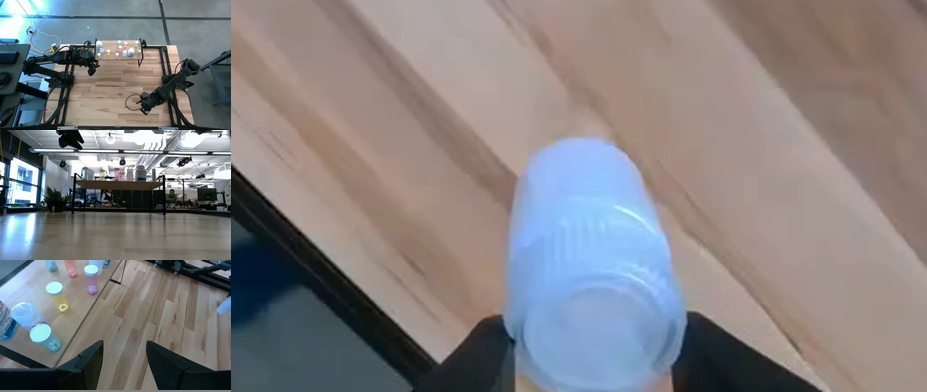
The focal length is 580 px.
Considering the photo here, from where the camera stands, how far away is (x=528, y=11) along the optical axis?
197 mm

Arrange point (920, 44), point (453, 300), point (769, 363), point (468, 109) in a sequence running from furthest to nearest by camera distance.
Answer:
point (453, 300) → point (468, 109) → point (920, 44) → point (769, 363)

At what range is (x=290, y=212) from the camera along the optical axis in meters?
0.244

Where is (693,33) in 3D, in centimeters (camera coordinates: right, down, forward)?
(3.6, -5.1, 19.0)

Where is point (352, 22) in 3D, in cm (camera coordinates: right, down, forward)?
(-8.2, -6.2, 20.9)

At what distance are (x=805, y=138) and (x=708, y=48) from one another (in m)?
0.043

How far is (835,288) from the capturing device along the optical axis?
0.212 metres

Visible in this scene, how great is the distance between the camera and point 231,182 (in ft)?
0.793

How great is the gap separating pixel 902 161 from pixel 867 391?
0.301ft

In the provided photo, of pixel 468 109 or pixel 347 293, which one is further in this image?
pixel 347 293

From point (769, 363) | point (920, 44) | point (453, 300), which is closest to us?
point (769, 363)

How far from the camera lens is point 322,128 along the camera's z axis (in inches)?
8.92

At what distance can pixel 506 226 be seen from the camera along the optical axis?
8.95 inches

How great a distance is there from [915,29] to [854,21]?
0.017 m

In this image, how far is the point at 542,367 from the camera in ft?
0.322

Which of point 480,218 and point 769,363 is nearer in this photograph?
point 769,363

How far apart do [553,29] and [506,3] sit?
0.018 meters

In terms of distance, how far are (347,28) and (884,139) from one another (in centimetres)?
18.6

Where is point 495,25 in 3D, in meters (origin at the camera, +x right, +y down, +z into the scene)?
(-0.028, -0.057, 0.200)

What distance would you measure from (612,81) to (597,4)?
0.082ft

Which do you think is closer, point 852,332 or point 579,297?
point 579,297

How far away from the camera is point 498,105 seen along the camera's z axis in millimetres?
210

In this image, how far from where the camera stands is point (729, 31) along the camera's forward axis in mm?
188
